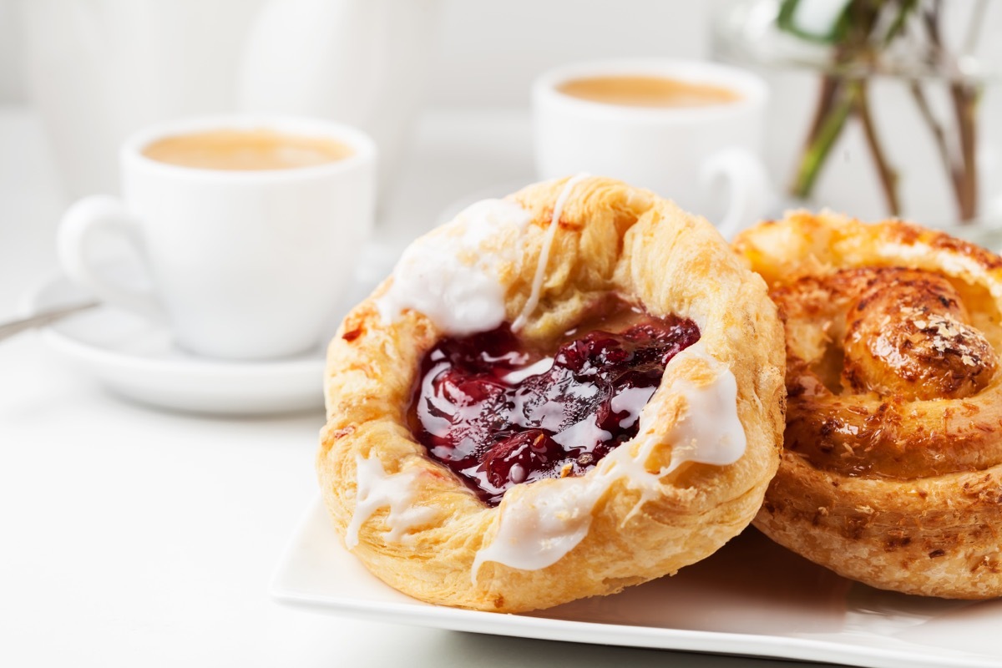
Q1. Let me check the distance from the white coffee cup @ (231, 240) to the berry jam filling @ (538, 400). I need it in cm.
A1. 15.6 cm

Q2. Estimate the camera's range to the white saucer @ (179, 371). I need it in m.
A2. 0.486 m

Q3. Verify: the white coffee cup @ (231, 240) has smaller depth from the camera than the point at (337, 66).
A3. Yes

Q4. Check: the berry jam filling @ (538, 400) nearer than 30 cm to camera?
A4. No

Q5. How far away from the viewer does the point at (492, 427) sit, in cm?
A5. 38.8 cm

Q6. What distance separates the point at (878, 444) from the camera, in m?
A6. 0.385 m

